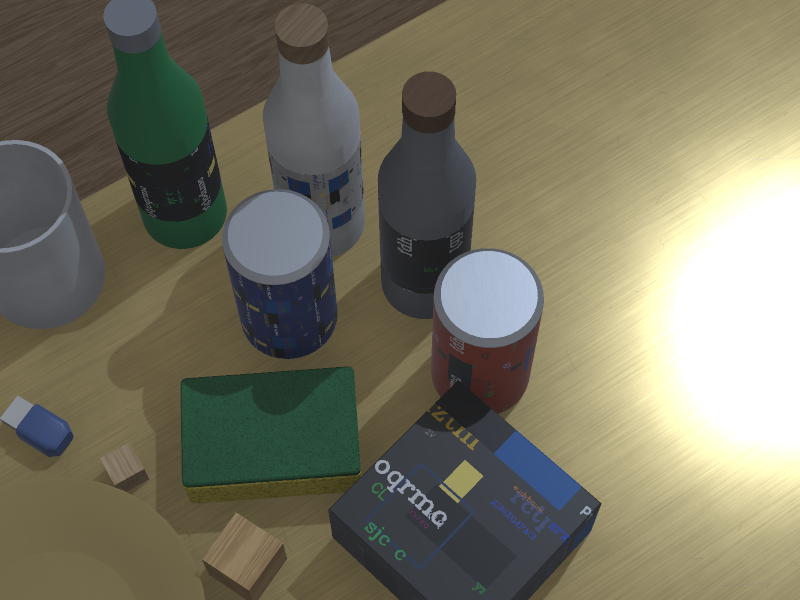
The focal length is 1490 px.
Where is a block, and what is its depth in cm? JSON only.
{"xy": [245, 558], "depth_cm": 91.1}
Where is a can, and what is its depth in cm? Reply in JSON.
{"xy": [281, 272], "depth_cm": 89.8}
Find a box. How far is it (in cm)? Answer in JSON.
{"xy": [463, 508], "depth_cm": 89.9}
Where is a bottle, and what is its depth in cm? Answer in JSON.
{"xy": [315, 126], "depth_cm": 89.9}
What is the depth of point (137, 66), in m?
0.87
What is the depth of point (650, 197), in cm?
105.9
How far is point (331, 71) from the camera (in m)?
0.88
